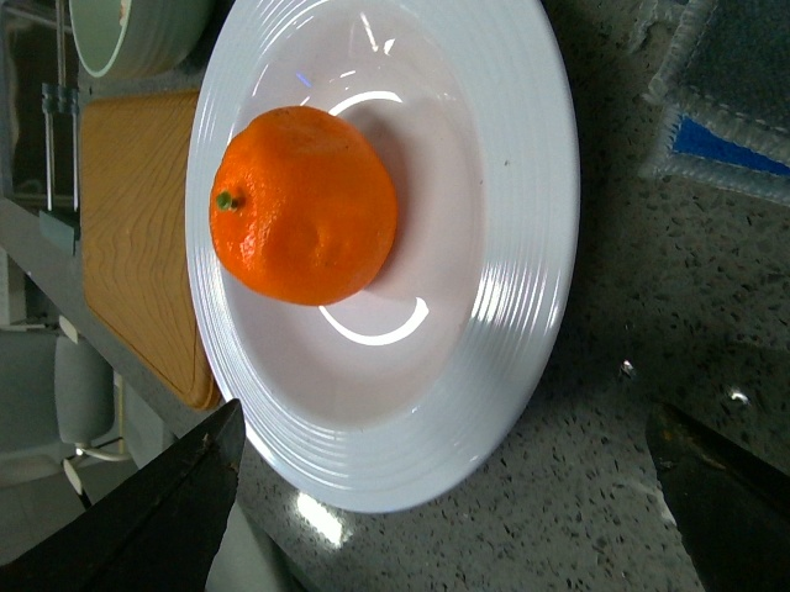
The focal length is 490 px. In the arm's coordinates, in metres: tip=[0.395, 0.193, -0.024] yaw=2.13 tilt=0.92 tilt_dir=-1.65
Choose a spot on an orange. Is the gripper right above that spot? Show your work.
Orange: at (303, 210)
Going straight down, the gripper lands at: (532, 387)
Offset right in the picture: about -0.074 m
Offset up in the picture: about 0.050 m
Picture right, in the arm's axes = (cos(yaw), sin(yaw)) = (cos(2.13), sin(2.13)) = (-0.531, 0.848)
Picture up, in the arm's axes = (-sin(yaw), cos(yaw)) = (-0.848, -0.531)
Move = offset right * picture right + offset up * picture up = -0.074 * (-0.531, 0.848) + 0.050 * (-0.848, -0.531) = (-0.003, -0.089) m
Target = tip + move = (0.395, 0.193) + (-0.003, -0.089) = (0.392, 0.104) m
Length of the move = sqrt((-0.003)^2 + (-0.089)^2) = 0.089 m
Lined up (within 0.02 m)? 0.089 >= 0.02, so no
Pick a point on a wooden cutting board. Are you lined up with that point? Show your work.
Wooden cutting board: at (132, 136)
Going straight down, the gripper lands at: (532, 387)
Offset right in the picture: about -0.357 m
Offset up in the picture: about 0.138 m
Picture right, in the arm's axes = (cos(yaw), sin(yaw)) = (cos(2.13), sin(2.13)) = (-0.531, 0.848)
Picture up, in the arm's axes = (-sin(yaw), cos(yaw)) = (-0.848, -0.531)
Move = offset right * picture right + offset up * picture up = -0.357 * (-0.531, 0.848) + 0.138 * (-0.848, -0.531) = (0.073, -0.376) m
Target = tip + move = (0.395, 0.193) + (0.073, -0.376) = (0.468, -0.183) m
Length of the move = sqrt(0.073^2 + (-0.376)^2) = 0.383 m
Lined up (within 0.02 m)? 0.383 >= 0.02, so no
